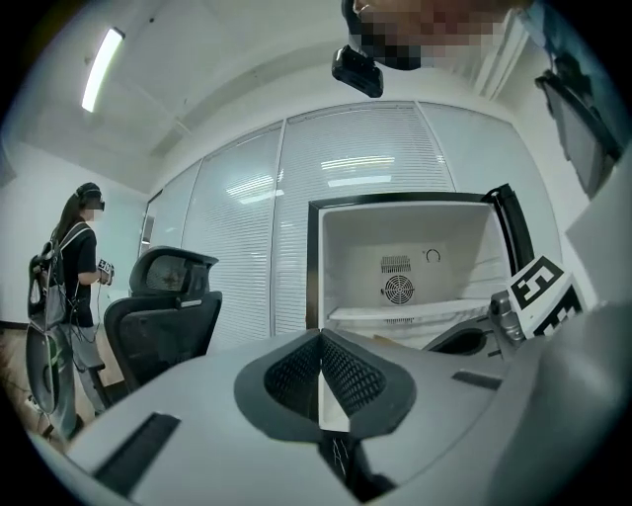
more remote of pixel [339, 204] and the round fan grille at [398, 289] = round fan grille at [398, 289]
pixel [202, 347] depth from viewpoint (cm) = 50.8
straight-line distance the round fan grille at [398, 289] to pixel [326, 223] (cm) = 29.0
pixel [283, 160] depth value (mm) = 934
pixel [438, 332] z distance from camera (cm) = 34.7
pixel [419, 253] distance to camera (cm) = 40.8
